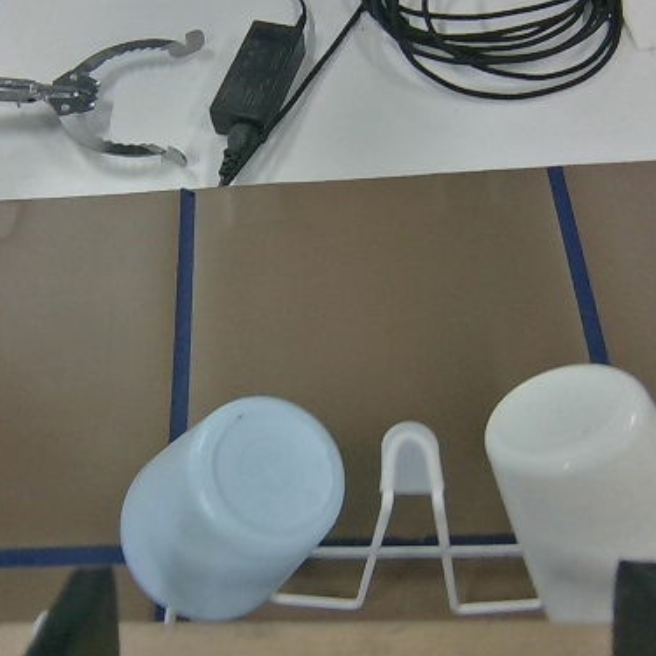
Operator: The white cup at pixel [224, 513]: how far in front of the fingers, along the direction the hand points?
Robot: About 13.3 cm along the axis.
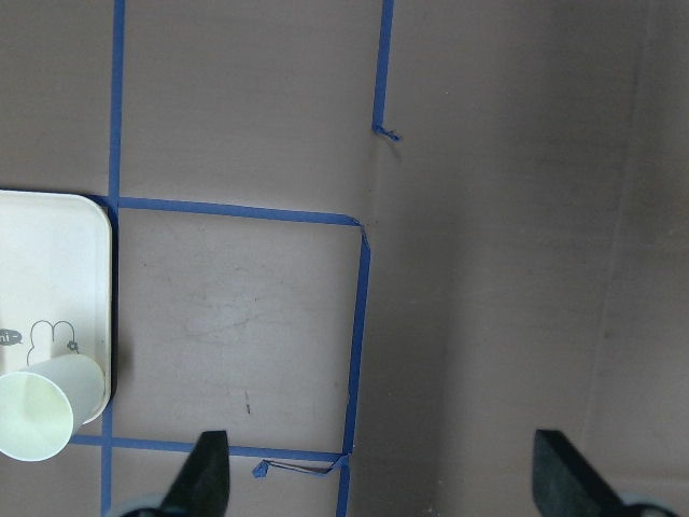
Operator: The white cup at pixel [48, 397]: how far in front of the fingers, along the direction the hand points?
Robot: About 30.4 cm along the axis.
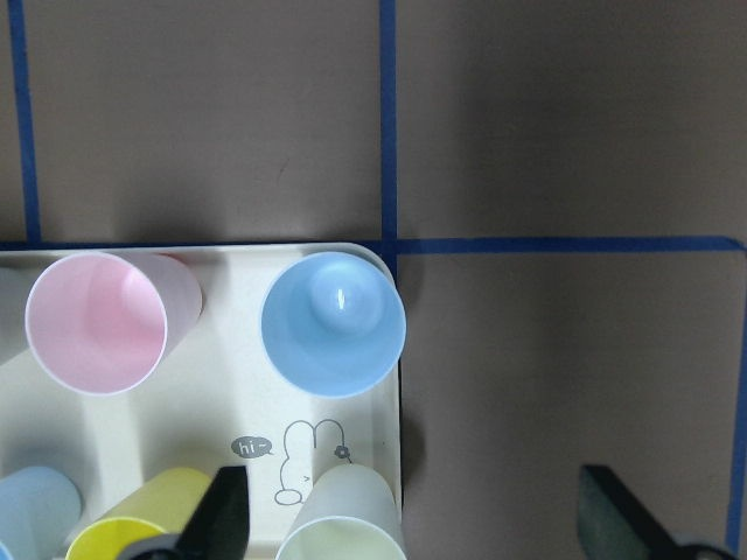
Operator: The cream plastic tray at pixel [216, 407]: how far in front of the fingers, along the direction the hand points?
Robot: About 21.2 cm along the axis.
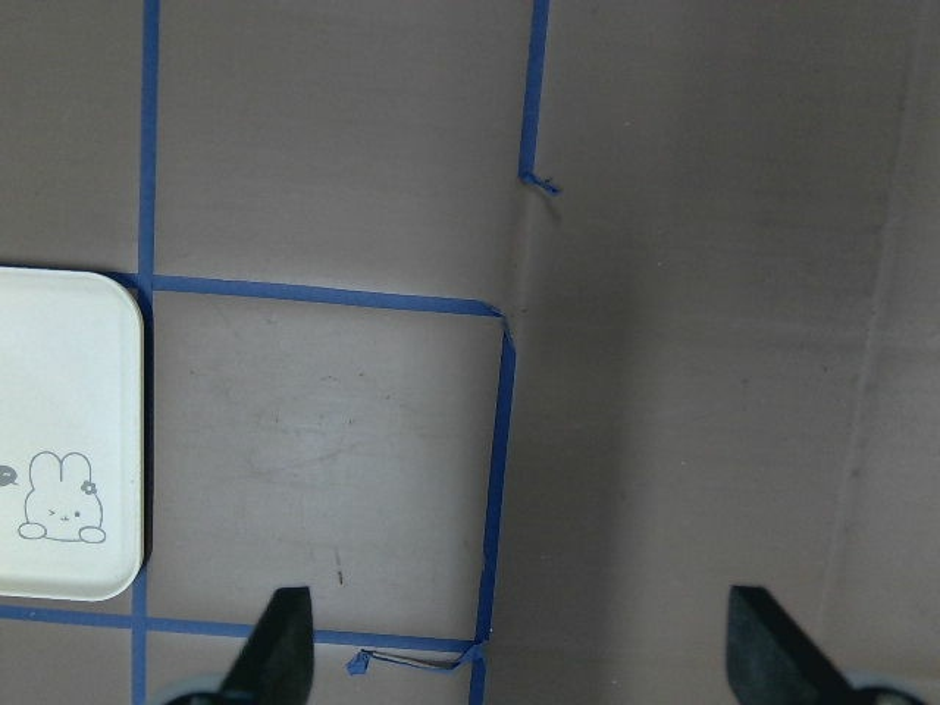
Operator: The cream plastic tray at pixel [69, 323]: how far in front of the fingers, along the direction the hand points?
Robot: About 29.1 cm along the axis.
